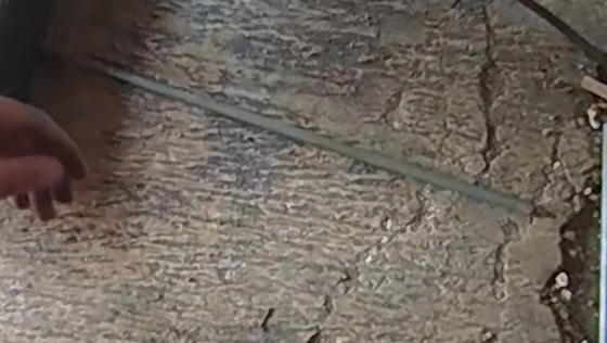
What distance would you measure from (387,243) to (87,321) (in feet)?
0.924

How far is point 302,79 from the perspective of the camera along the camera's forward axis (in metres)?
0.627

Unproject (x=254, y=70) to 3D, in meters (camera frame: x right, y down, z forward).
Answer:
(-0.050, -0.102, 0.632)

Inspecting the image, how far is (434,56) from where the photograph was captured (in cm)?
63.3

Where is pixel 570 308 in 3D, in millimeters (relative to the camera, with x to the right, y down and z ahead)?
(243, 125, 570)

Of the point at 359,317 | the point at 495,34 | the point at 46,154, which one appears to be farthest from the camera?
the point at 495,34

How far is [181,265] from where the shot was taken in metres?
0.580

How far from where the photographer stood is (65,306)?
57.1cm

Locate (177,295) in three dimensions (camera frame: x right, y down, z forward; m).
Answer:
(-0.115, 0.113, 0.571)

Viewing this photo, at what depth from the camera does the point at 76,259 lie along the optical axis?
0.583 metres

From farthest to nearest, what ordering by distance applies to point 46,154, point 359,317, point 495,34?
1. point 495,34
2. point 359,317
3. point 46,154

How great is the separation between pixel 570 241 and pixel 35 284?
0.497m

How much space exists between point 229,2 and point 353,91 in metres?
0.164

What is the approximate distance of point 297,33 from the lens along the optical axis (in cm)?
64.1

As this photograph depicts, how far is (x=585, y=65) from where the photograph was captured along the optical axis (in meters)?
0.626

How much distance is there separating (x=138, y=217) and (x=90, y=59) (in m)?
0.169

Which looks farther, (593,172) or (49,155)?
(593,172)

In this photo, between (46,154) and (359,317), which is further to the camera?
(359,317)

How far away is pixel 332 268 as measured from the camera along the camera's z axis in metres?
0.574

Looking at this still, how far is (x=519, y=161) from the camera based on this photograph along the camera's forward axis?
599mm

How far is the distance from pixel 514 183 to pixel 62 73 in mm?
450

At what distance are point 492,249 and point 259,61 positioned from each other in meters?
0.290

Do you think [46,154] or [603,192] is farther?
[603,192]
